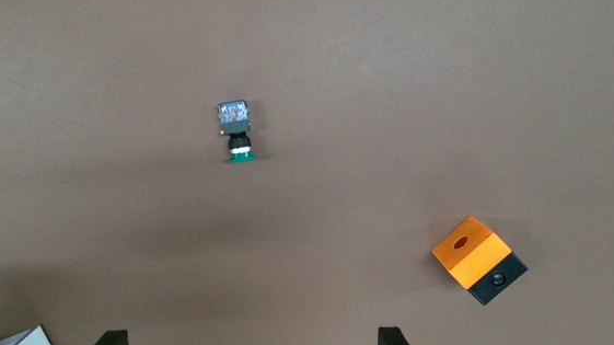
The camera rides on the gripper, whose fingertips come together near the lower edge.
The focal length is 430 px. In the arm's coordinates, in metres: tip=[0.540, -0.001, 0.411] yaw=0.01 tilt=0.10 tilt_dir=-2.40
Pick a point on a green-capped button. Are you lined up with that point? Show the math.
Green-capped button: at (239, 131)
Going straight down, the gripper lands at: (294, 168)
Error right in the picture ≈ -0.068 m
Error up in the picture ≈ 0.052 m
Picture right, in the arm's axes = (cos(yaw), sin(yaw)) = (cos(0.01), sin(0.01)) = (1.000, 0.010)
Picture up, in the arm's axes = (-sin(yaw), cos(yaw)) = (-0.010, 1.000)
Move = error right × picture right + error up × picture up = -0.068 × (1.000, 0.010) + 0.052 × (-0.010, 1.000) = (-0.069, 0.051) m
Goal = tip + move = (0.540, -0.001) + (-0.069, 0.051) = (0.471, 0.050) m
Length of the move = √((-0.069)² + 0.051²) = 0.086 m
Lined up (within 0.02 m)? 0.086 ≥ 0.02, so no
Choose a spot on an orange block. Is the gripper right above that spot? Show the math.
Orange block: at (478, 260)
Going straight down, the gripper lands at: (294, 168)
Error right in the picture ≈ 0.225 m
Error up in the picture ≈ -0.100 m
Picture right, in the arm's axes = (cos(yaw), sin(yaw)) = (cos(0.01), sin(0.01)) = (1.000, 0.010)
Picture up, in the arm's axes = (-sin(yaw), cos(yaw)) = (-0.010, 1.000)
Move = error right × picture right + error up × picture up = 0.225 × (1.000, 0.010) + (-0.100) × (-0.010, 1.000) = (0.226, -0.098) m
Goal = tip + move = (0.540, -0.001) + (0.226, -0.098) = (0.766, -0.099) m
Length of the move = √(0.226² + (-0.098)²) = 0.246 m
Lined up (within 0.02 m)? 0.246 ≥ 0.02, so no
